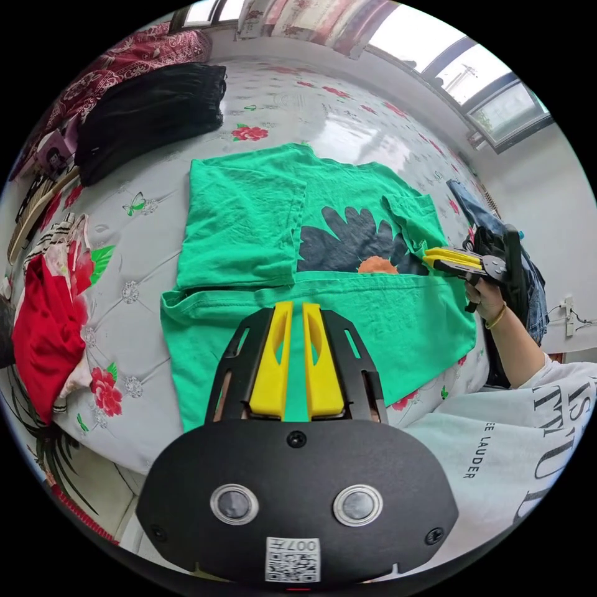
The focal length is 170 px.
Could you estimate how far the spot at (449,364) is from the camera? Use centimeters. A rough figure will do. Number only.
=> 26
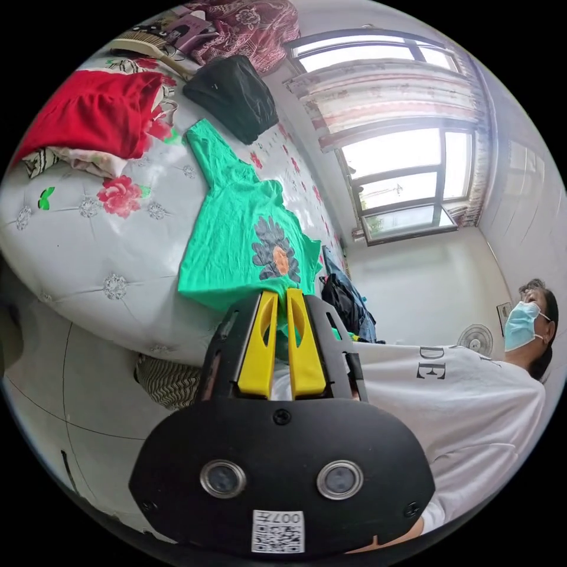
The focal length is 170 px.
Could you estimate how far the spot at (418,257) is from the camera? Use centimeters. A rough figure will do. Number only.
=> 176
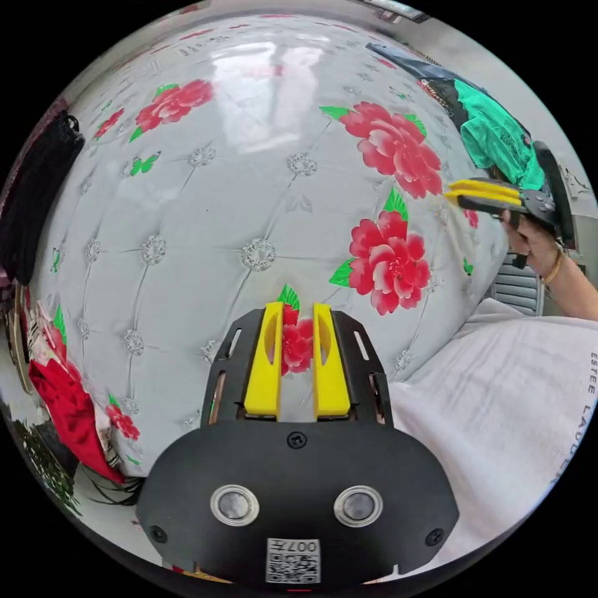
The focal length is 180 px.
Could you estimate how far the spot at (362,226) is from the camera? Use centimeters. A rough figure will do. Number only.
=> 16
